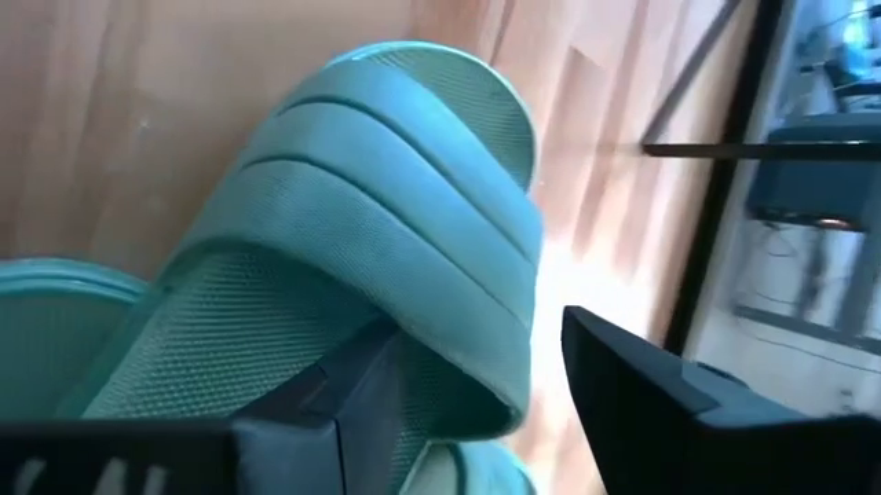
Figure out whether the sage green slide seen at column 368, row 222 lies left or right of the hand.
left
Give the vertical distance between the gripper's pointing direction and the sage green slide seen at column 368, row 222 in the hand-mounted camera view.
1.1 inches up
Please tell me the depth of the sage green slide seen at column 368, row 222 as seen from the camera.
3.8 inches
